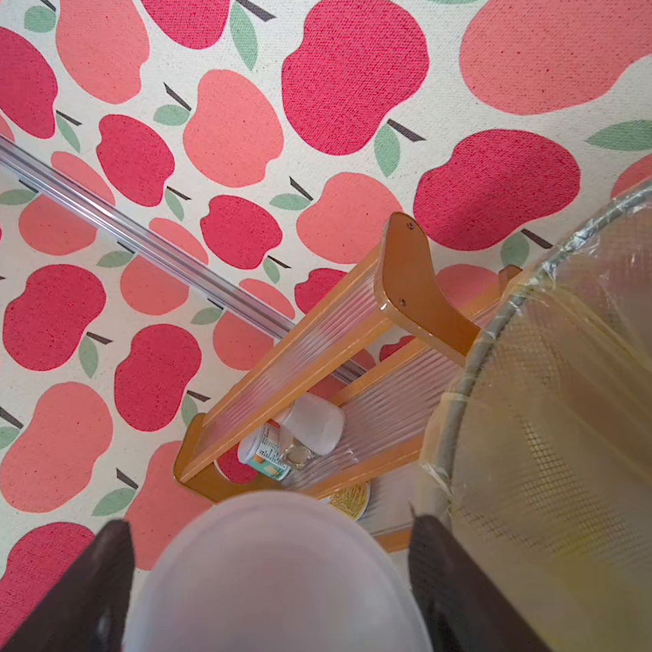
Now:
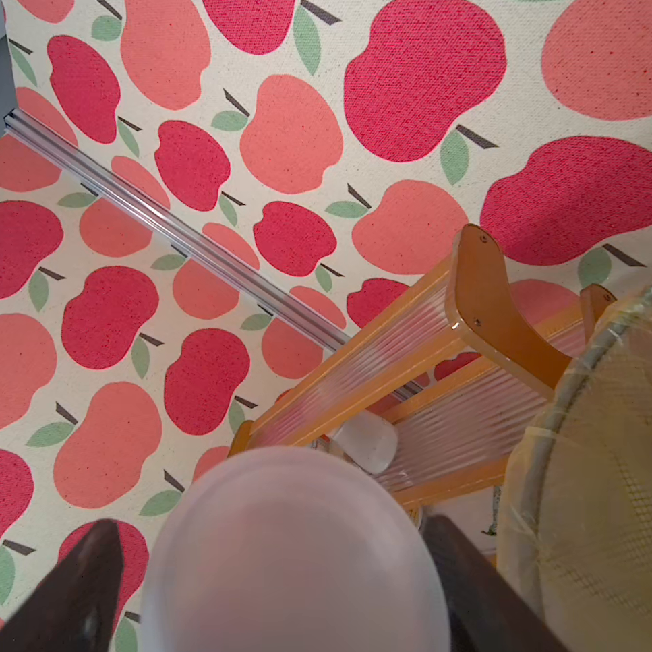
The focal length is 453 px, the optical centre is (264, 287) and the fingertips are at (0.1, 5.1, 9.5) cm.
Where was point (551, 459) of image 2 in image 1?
[463, 420]
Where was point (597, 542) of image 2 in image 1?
[501, 490]
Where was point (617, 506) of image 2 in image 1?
[519, 458]
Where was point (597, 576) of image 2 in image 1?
[501, 520]
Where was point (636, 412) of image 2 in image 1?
[535, 374]
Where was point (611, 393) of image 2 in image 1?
[513, 358]
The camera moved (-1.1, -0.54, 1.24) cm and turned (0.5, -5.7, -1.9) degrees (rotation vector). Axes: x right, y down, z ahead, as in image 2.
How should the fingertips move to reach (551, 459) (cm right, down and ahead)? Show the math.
In image 1: (463, 420)
Lens distortion: small
With the camera's turn undone = (463, 420) rotated by (-0.5, 5.7, 1.9) degrees = (515, 439)
Disparity in x = 515 − 551 = -36 px
Pixels from centre = 515 − 264 = 251 px
Depth = (focal length × move right − pixels from centre × move ahead) / disparity = (453 × (-1.1) − 251 × 1.24) / (-36) = (-498.3 − 311.24) / (-36) = -809.54 / (-36) = 22.5 cm
Right of the camera ≈ 14.3 cm
Down from the camera ≈ 8.0 cm
Offset = (right, down, depth) − fingertips = (14.3, 8.0, 22.5) − (0.1, 5.1, 9.5) = (14.2, 2.9, 13.0) cm
Between the fingers? no
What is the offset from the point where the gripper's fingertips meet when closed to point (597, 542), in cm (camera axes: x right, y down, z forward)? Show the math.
In image 1: (501, 490)
Lens distortion: small
With the camera's turn undone = (501, 490) rotated by (-0.5, 5.7, 1.9) degrees = (555, 516)
Disparity in x = 555 − 597 = -42 px
Pixels from centre = 555 − 264 = 291 px
Depth = (focal length × move right − pixels from centre × move ahead) / disparity = (453 × (-1.1) − 291 × 1.24) / (-42) = (-498.3 − 360.84) / (-42) = -859.14 / (-42) = 20.5 cm
Right of the camera ≈ 15.1 cm
Down from the camera ≈ 10.8 cm
Offset = (right, down, depth) − fingertips = (15.1, 10.8, 20.5) − (0.1, 5.1, 9.5) = (15.0, 5.7, 11.0) cm
Between the fingers? no
